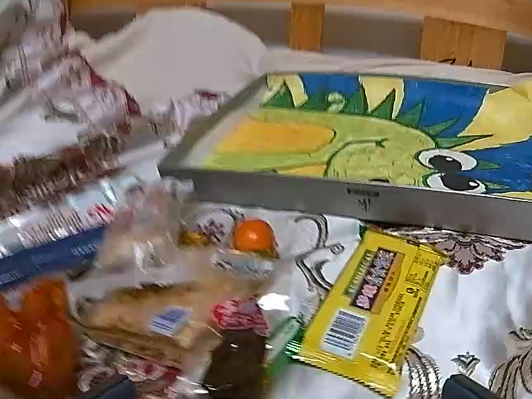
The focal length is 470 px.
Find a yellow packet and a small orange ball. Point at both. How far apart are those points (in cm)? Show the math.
Yellow packet: pixel (358, 332), depth ≈ 23.6 cm
Small orange ball: pixel (253, 236), depth ≈ 31.7 cm
Gap in the image plane ≈ 8.0 cm
Depth gap = 31.7 − 23.6 = 8.1 cm
Total distance = √(gap in the image plane² + depth gap²) = √(8.0² + 8.1²) = 11.4 cm
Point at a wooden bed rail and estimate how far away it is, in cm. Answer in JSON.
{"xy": [467, 25], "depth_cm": 55.7}
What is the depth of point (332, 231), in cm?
35.2
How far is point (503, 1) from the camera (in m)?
0.522
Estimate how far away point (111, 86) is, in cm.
54.4
